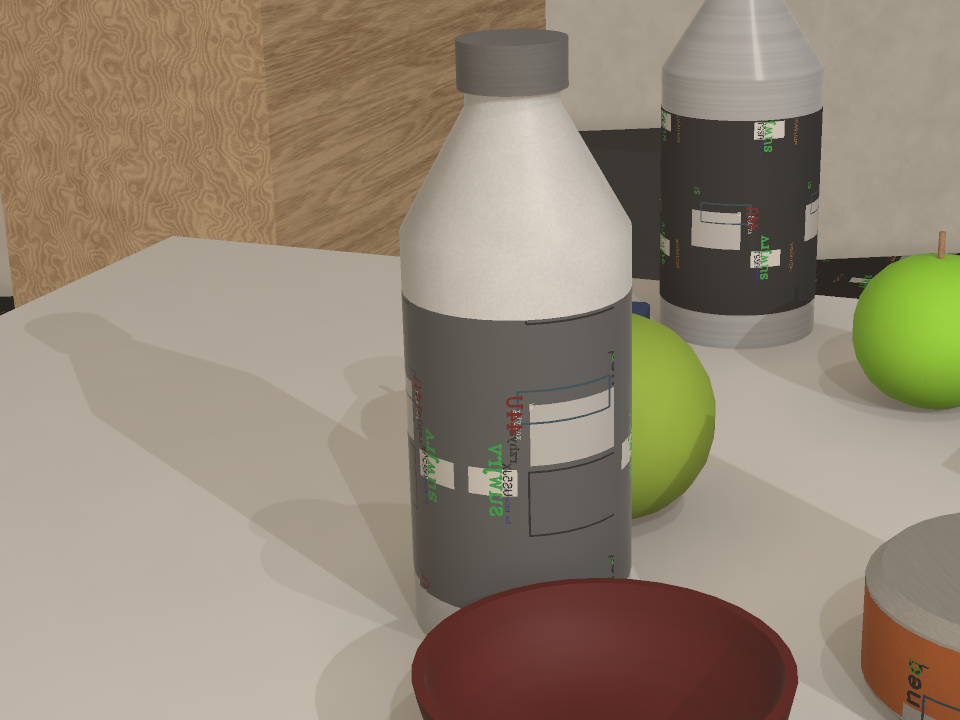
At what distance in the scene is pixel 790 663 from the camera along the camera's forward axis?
41.3cm

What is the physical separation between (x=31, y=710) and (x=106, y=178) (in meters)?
1.297

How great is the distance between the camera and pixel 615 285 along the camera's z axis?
44.7 centimetres

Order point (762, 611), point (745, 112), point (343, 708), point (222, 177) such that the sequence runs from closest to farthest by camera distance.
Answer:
point (343, 708) → point (762, 611) → point (745, 112) → point (222, 177)

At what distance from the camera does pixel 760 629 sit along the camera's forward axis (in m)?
0.429

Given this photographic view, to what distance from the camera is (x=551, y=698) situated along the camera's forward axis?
1.455 ft

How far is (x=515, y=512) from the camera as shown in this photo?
45.4 cm

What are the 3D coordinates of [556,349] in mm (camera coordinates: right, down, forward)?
(20, -3, 440)

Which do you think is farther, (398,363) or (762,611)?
(398,363)

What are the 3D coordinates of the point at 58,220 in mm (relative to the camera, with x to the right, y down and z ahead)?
(-435, -144, 1735)

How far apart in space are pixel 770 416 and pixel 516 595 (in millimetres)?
219

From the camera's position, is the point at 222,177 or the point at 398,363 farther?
the point at 222,177

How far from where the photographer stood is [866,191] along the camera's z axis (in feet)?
12.961

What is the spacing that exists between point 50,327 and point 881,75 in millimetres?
3349

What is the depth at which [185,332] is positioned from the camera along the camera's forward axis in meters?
0.757

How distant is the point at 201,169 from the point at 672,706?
1281 millimetres

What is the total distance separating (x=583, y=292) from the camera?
1.439ft
